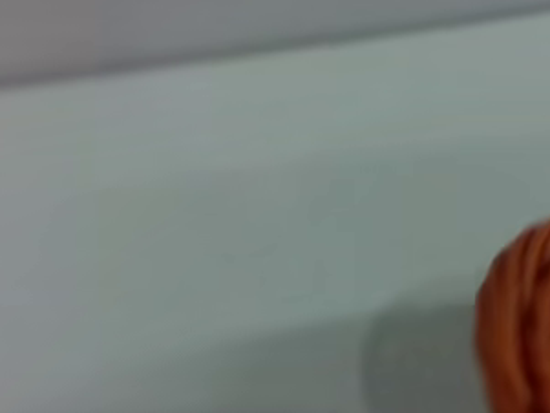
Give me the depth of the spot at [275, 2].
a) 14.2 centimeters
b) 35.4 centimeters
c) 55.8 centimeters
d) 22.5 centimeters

b) 35.4 centimeters

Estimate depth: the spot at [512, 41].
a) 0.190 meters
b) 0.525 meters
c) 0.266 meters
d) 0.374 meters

d) 0.374 meters

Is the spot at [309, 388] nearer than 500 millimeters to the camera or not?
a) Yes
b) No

a) Yes

